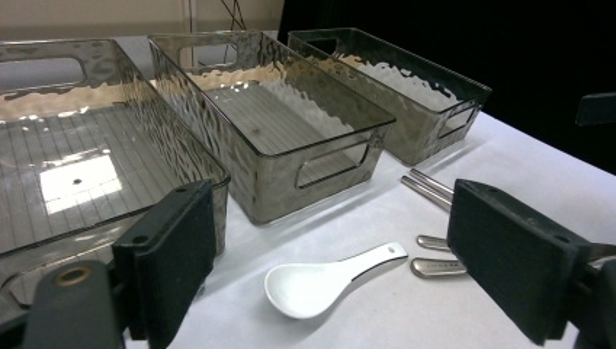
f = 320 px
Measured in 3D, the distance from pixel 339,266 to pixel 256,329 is 7.5 centimeters.
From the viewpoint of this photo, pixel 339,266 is 24.2 centimeters away.
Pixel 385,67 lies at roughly 53.0 centimeters from the camera.
